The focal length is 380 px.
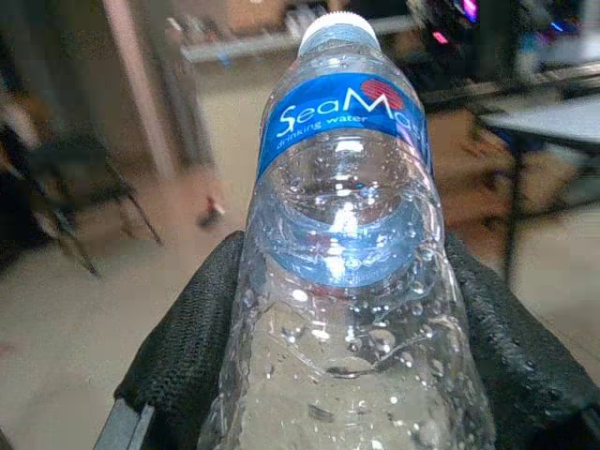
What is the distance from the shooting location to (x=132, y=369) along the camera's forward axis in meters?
0.064

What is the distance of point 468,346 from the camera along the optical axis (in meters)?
0.063

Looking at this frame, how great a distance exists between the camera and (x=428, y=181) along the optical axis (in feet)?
0.279

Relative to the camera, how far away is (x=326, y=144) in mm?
86

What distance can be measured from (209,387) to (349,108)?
66mm

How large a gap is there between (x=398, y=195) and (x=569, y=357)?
4.0 cm

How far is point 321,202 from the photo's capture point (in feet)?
0.261

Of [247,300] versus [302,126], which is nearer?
[247,300]

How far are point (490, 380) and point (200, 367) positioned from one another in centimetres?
4.7

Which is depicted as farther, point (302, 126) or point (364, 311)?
point (302, 126)

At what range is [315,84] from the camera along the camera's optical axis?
9.9 centimetres

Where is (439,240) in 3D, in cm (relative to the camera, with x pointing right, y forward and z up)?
(2.7, 7.5, -0.3)

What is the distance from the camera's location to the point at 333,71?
0.331ft

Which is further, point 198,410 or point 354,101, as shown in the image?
point 354,101

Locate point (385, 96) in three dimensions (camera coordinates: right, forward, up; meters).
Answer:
(0.020, 0.092, 0.031)

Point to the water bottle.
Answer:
(347, 281)

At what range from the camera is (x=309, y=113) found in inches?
3.68
